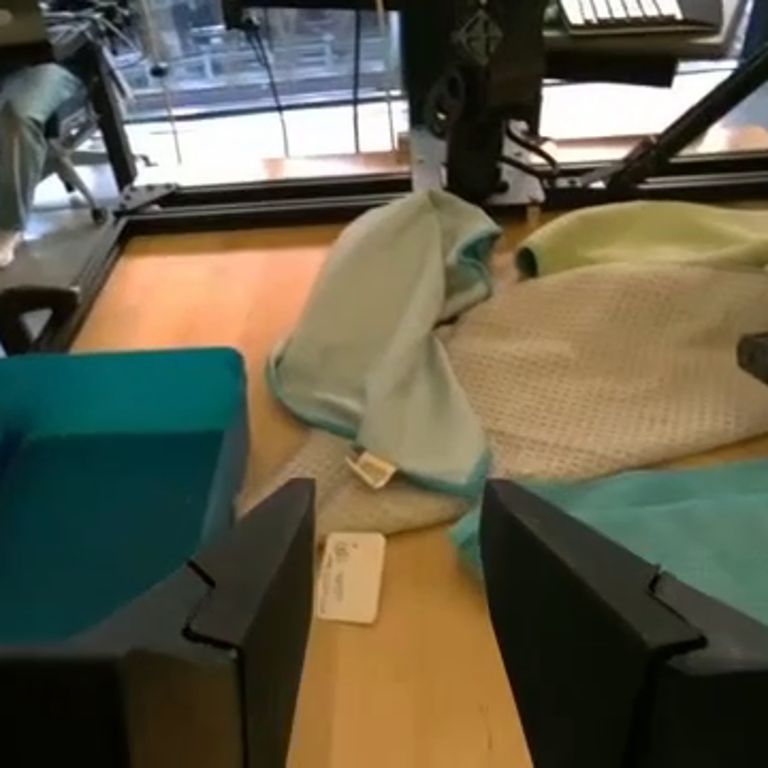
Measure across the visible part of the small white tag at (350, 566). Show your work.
Physical span: about 5.2 cm
Edges: (344, 620), (354, 531)
Span in the image = sqrt((354 - 344)^2 + (620 - 531)^2) = 90 px
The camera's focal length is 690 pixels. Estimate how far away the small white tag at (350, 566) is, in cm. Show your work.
Distance = focal length * physical span / span in the image = 690 * 5.2 / 90 = 39.9 cm
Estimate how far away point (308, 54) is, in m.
3.16
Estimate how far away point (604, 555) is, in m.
0.08
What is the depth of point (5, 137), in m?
2.20
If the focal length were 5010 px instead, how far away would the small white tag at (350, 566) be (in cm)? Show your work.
Distance = focal length * physical span / span in the image = 5010 * 5.2 / 90 = 289.5 cm
